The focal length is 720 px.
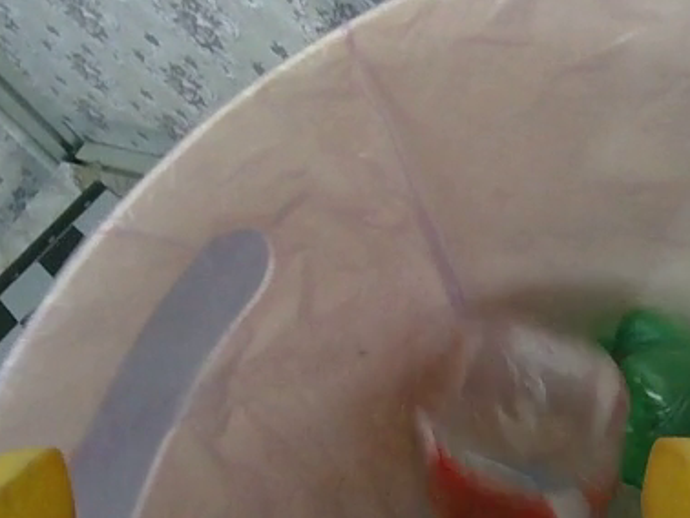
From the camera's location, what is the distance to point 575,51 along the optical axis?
0.178 m

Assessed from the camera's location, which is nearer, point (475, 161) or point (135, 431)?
point (135, 431)

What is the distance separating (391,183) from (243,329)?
5.8 centimetres

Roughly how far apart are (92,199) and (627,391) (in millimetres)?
458

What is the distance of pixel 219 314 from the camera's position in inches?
7.49

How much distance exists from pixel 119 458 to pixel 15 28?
0.522m

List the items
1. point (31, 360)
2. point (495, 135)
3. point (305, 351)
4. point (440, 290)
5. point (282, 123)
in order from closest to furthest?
point (31, 360) < point (282, 123) < point (495, 135) < point (305, 351) < point (440, 290)

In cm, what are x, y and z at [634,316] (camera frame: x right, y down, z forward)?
(11.0, 2.2, 27.2)

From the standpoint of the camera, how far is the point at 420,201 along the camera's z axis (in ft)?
0.698

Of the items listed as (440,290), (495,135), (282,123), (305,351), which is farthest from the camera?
(440,290)

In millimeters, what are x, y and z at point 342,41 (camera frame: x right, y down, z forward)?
(-1, -53, 169)

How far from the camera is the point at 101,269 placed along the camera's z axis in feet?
0.530

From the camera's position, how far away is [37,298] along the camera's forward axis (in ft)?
1.792

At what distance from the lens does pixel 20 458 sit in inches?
3.42

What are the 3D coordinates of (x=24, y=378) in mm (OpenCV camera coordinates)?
(-67, 25, 152)

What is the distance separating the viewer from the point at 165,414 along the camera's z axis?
7.33 inches

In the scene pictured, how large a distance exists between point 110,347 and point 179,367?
0.023 m

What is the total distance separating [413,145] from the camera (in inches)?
7.74

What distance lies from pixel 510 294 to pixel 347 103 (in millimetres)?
110

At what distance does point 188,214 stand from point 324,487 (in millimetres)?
123

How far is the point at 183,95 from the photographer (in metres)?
0.545

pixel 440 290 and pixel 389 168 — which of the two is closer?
pixel 389 168
